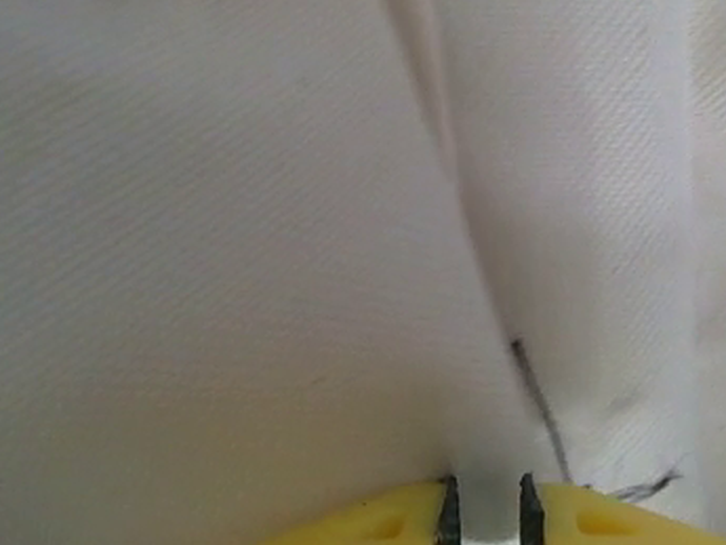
**Question:** Give me the direct distance from the point at <436, 81> to the point at <581, 358>.
A) 36 mm
B) 102 mm
C) 60 mm
**Answer:** A

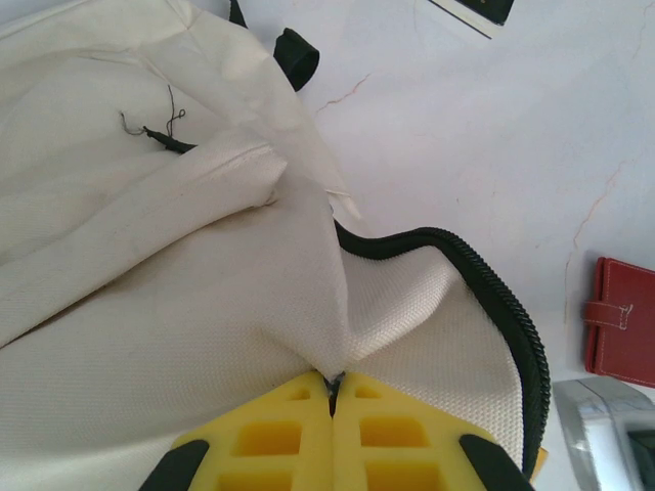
**Question:** Give me the direct distance from the point at <478, 392> to the point at <186, 417>.
A) 39 mm
B) 286 mm
C) 148 mm
D) 76 mm
**Answer:** D

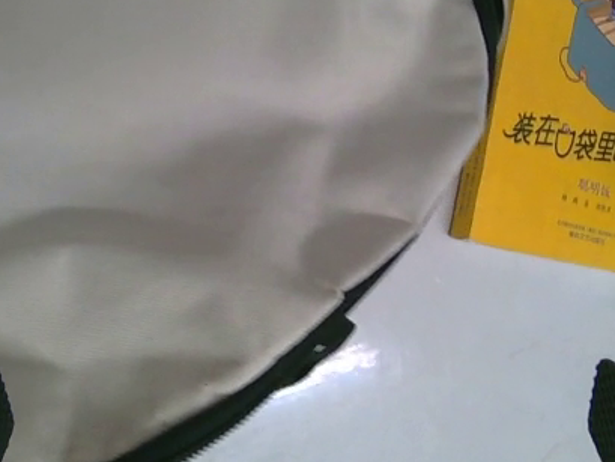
**Question:** Give me the direct distance from the point at <81, 417> to the point at <302, 408>.
A) 113 mm
B) 28 mm
C) 14 mm
D) 57 mm
**Answer:** A

